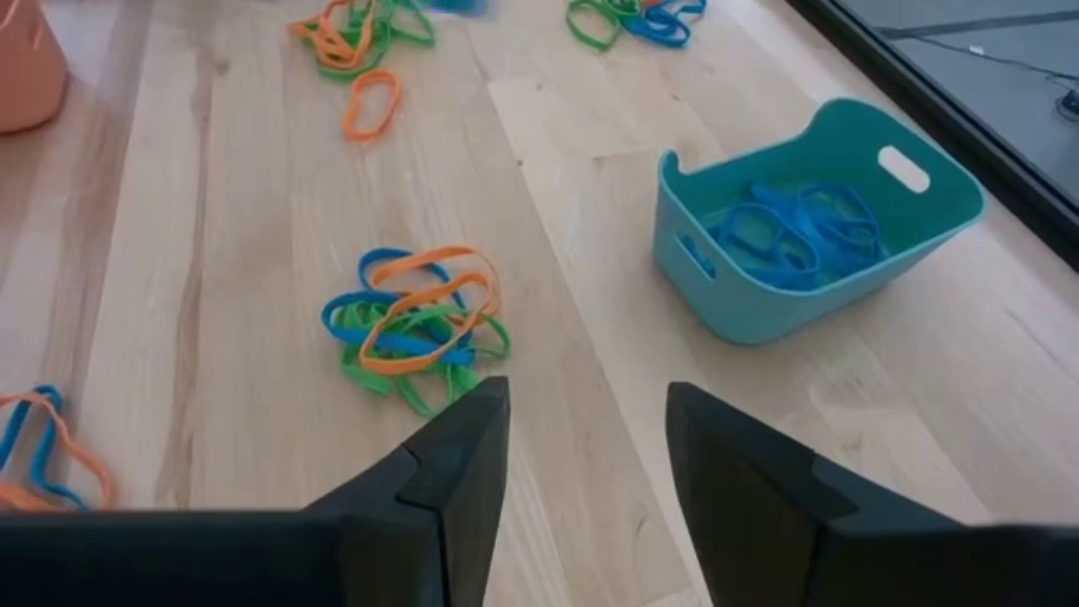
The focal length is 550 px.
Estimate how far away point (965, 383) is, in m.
0.28
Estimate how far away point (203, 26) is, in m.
0.42
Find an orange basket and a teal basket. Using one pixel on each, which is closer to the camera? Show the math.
Orange basket: at (31, 56), depth ≈ 32.7 cm
Teal basket: at (751, 311), depth ≈ 24.7 cm
Compare the depths: 24.7 < 32.7
Answer: teal basket
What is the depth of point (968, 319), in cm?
30.0
